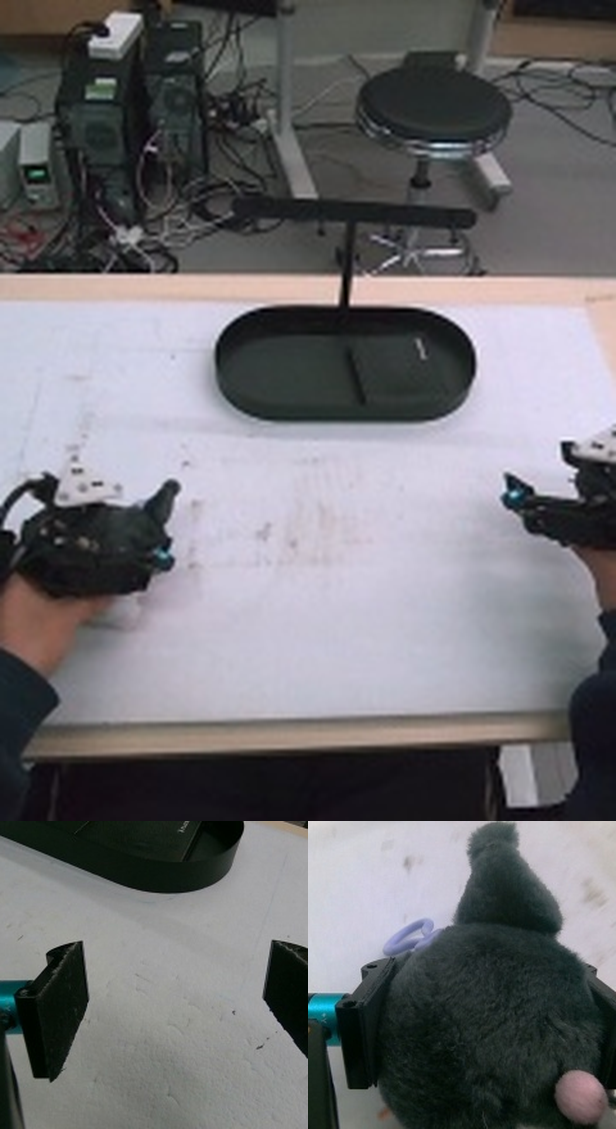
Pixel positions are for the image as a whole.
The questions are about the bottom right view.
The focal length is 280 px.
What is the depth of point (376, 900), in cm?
16.2
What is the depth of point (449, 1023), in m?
0.070
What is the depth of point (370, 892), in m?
0.164
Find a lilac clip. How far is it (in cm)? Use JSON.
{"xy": [407, 937], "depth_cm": 15.1}
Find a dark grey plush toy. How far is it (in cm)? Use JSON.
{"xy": [493, 1014], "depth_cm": 7.0}
